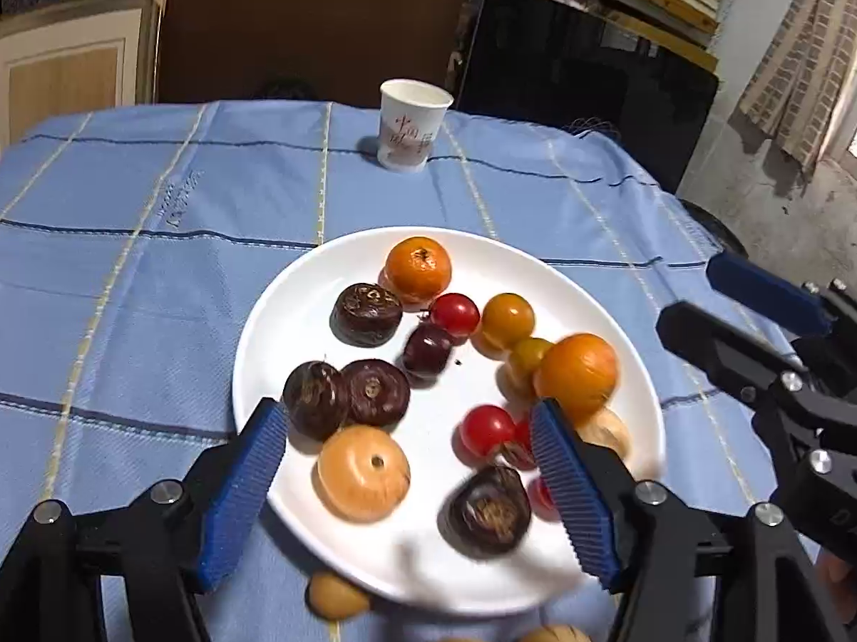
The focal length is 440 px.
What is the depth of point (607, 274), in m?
0.396
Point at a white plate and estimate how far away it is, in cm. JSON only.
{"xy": [272, 340], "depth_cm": 23.0}
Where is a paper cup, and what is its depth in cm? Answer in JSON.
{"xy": [413, 126], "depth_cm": 40.3}
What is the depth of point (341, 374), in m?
0.207
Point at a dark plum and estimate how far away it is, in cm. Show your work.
Position in the image: (427, 348)
Opposite edges: (407, 340), (446, 364)
Apparent size = sqrt((446 - 407)^2 + (364 - 340)^2) = 46 px
Actual size ≈ 2.6 cm
Distance = focal length * actual size / apparent size = 440 * 2.6 / 46 = 24.9 cm
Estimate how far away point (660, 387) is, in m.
0.304
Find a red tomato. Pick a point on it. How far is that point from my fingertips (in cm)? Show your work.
Where the fingertips would meet: at (407, 410), depth ≈ 13.1 cm
Red tomato: at (455, 315), depth ≈ 26.6 cm
Ahead = object depth - fingertip depth = 26.6 - 13.1 = 13.5 cm
Right of the fingertips ≈ 2.9 cm
Down from the fingertips ≈ -2.3 cm
Total distance = sqrt(ahead^2 + right^2 + down^2) = sqrt(13.5^2 + 2.9^2 + (-2.3)^2) = 14.0 cm
